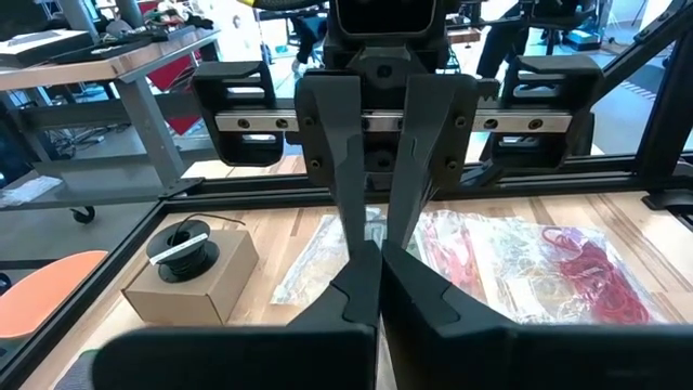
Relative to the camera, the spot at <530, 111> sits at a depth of 16.4 centimeters.
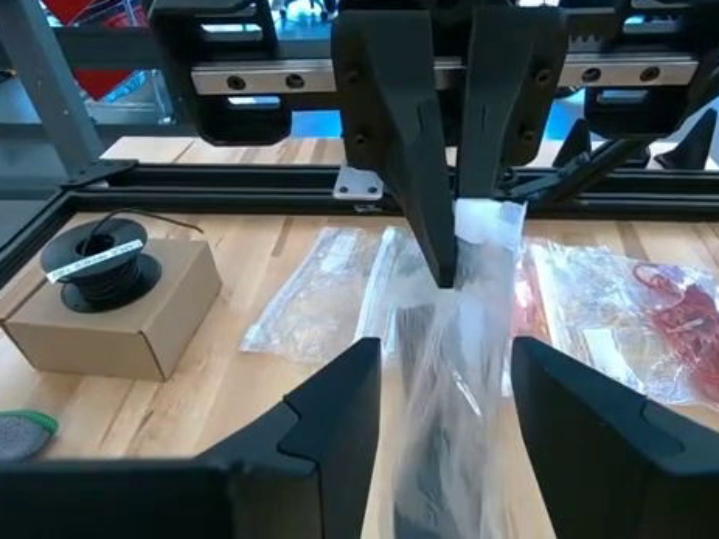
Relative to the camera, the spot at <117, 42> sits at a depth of 165.4 centimeters.
